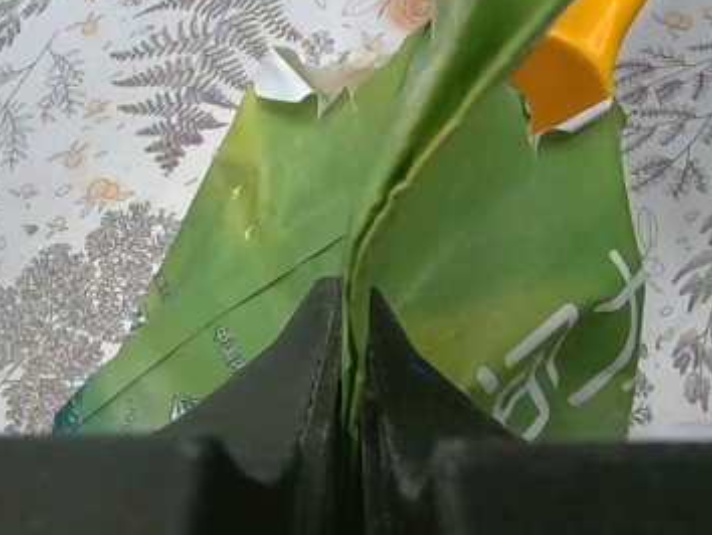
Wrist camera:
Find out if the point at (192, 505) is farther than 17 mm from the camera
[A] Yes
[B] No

[A]

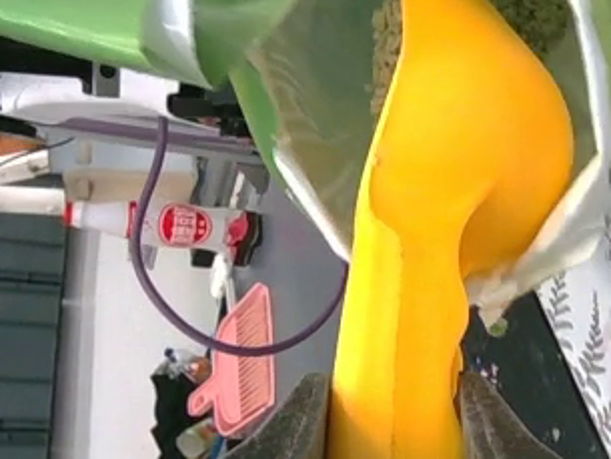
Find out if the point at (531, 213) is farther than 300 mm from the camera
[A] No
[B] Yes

[A]

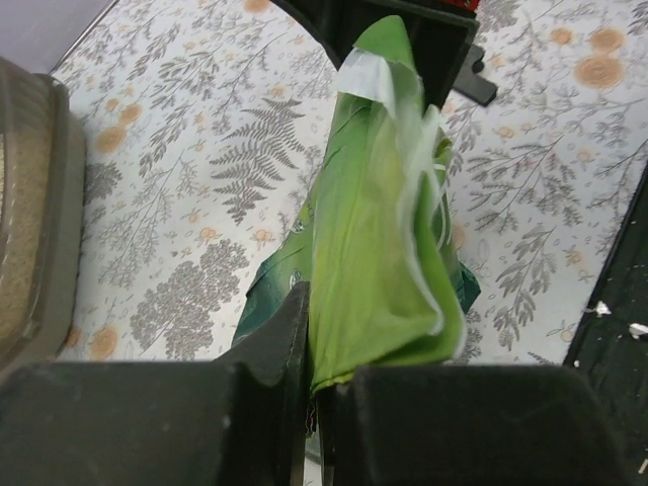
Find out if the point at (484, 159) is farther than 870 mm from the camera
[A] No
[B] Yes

[A]

